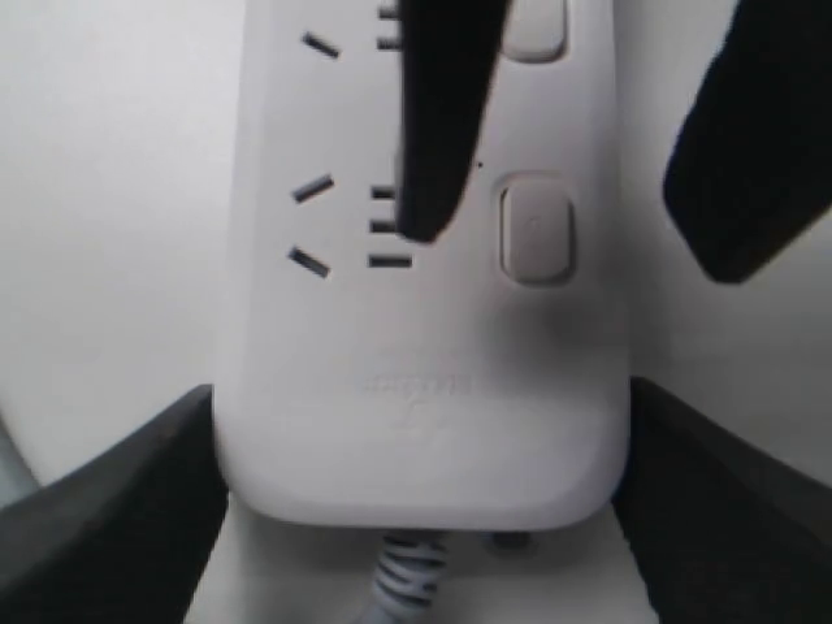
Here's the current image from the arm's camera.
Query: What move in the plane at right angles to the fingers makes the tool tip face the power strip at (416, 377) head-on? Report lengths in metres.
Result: Left by 0.001 m, up by 0.021 m
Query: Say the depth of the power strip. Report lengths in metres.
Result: About 0.105 m
